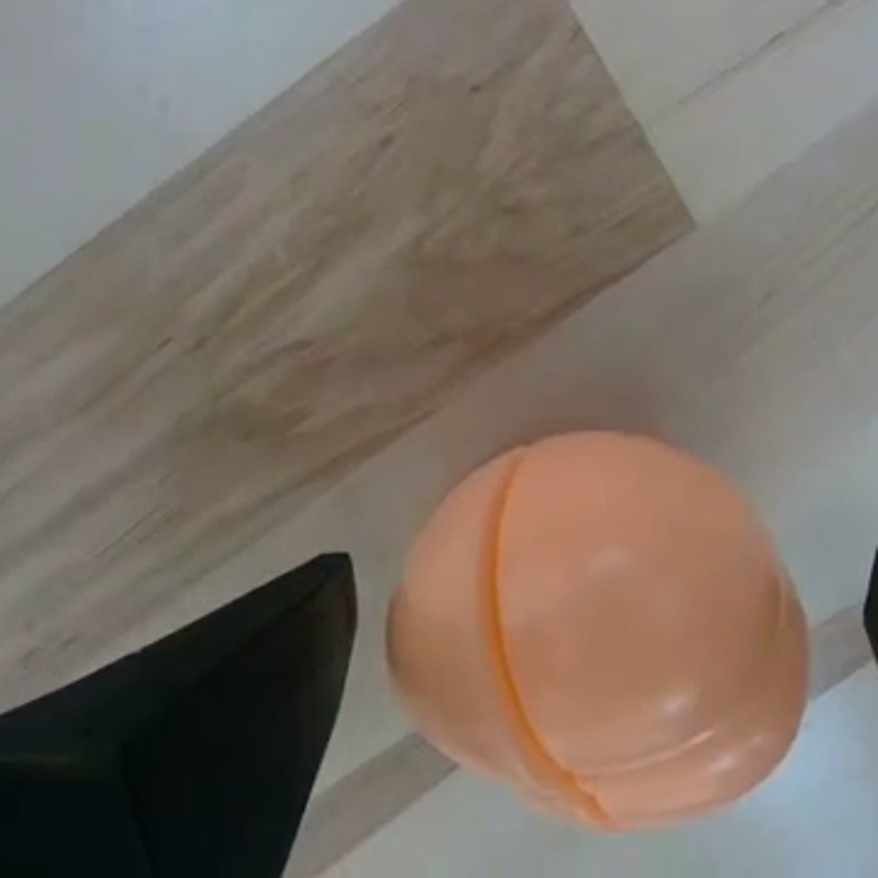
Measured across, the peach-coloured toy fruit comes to 2.1 inches.
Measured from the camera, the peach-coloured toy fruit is 3.4 inches away.
